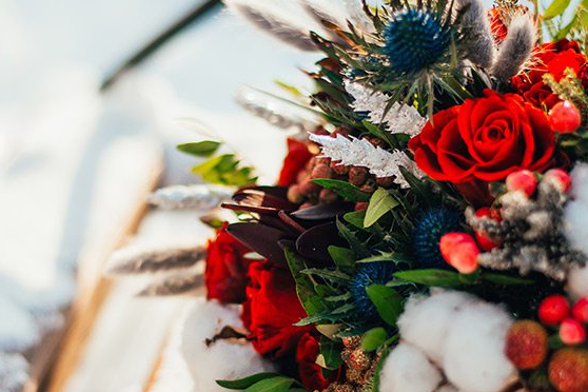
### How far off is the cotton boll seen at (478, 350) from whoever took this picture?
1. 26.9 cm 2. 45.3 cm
2

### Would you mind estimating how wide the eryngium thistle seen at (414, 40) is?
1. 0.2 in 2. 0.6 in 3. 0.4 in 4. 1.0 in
4

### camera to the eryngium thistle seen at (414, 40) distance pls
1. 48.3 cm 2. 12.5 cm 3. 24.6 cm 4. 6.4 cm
1

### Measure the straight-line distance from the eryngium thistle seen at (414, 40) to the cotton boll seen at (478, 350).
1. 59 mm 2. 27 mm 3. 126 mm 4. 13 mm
3

